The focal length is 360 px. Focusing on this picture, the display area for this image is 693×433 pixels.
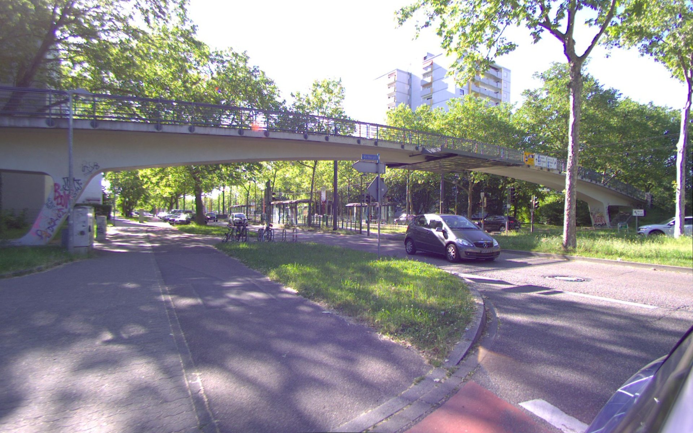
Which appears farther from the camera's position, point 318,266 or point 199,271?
point 318,266

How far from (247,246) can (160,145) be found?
6.46m

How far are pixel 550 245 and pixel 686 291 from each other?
6.96 metres

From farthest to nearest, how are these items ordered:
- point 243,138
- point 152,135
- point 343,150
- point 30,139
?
point 343,150 > point 243,138 > point 152,135 > point 30,139

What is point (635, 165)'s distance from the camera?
49.4 meters

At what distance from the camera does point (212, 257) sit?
11.2 m

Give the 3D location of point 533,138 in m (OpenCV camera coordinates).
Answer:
(23.70, -8.85, 44.33)

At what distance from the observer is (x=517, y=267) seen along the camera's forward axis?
10.4 meters

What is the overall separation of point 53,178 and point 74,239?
499 cm

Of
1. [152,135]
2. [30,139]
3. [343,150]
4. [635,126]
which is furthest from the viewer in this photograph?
[635,126]

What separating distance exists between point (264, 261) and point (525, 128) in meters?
42.7

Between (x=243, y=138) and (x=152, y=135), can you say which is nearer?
(x=152, y=135)

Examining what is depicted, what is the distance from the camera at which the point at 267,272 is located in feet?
28.4

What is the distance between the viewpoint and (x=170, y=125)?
14647mm

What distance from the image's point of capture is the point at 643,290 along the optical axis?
7221mm

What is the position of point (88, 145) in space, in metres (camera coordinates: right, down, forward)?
(-9.95, -2.54, 14.07)

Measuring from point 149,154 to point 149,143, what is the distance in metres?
0.47

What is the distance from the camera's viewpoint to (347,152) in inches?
825

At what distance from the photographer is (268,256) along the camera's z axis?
10.9 metres

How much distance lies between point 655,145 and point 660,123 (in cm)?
1201

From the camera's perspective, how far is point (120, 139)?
14.7 meters

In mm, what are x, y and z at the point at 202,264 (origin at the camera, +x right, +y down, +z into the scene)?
(-3741, 1346, 9603)
